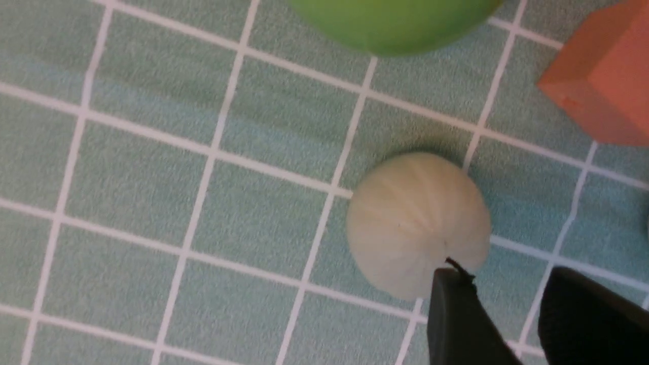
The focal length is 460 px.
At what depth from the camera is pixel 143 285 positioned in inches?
7.04

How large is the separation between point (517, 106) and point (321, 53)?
0.080 meters

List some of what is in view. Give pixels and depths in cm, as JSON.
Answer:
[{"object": "off-white bun", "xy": [418, 226], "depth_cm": 14.6}, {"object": "green apple", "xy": [396, 20], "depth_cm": 12.6}]

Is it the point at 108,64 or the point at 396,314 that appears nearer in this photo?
the point at 108,64

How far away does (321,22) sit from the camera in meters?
0.138

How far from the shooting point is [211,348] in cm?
18.5

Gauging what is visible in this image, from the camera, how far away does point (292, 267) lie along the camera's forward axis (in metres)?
0.183

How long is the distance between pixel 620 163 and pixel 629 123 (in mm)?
41

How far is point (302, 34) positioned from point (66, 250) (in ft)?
0.397

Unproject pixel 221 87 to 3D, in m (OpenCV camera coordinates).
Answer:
(-0.039, -0.037, 0.171)

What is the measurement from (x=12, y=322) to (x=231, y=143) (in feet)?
0.359

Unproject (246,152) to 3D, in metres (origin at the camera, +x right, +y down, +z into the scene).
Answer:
(-0.031, -0.014, 0.175)

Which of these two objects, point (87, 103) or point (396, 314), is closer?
point (87, 103)

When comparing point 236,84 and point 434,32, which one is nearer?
point 434,32

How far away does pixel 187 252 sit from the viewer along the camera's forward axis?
0.585ft

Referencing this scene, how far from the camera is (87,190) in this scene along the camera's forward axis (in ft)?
0.564

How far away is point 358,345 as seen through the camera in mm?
189

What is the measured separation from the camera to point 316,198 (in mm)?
180
